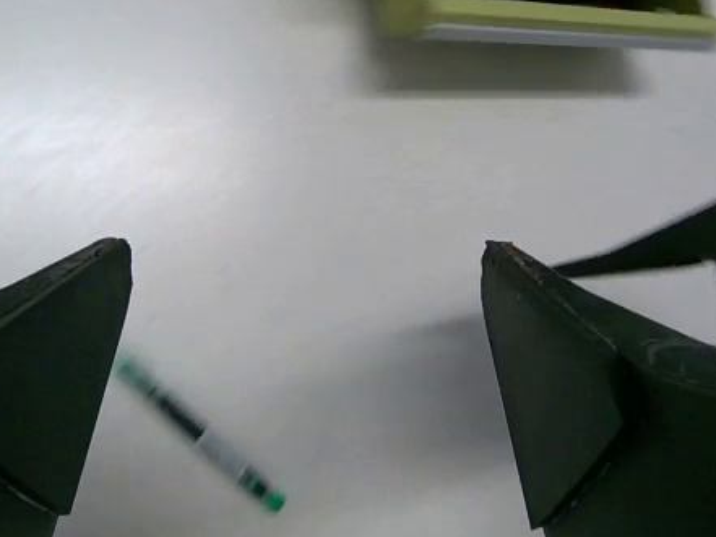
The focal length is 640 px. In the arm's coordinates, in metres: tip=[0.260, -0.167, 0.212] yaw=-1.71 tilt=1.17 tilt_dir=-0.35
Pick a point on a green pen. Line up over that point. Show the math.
Green pen: at (130, 370)
Spot straight below the gripper: (143, 297)
Gap right in the image ≈ -0.004 m
Gap up in the image ≈ -0.036 m
Image right, in the arm's axes = (cos(yaw), sin(yaw)) = (cos(-1.71), sin(-1.71)) = (-0.139, -0.990)
Image up, in the arm's axes = (-sin(yaw), cos(yaw)) = (0.990, -0.139)
Move = gap right · image right + gap up · image up = -0.004 · (-0.139, -0.990) + (-0.036) · (0.990, -0.139) = (-0.035, 0.009) m
Target = tip + move = (0.260, -0.167) + (-0.035, 0.009) = (0.225, -0.158) m
Distance to move = √((-0.035)² + 0.009²) = 0.036 m
Lined up already (within 0.02 m)? 0.036 ≥ 0.02, so no
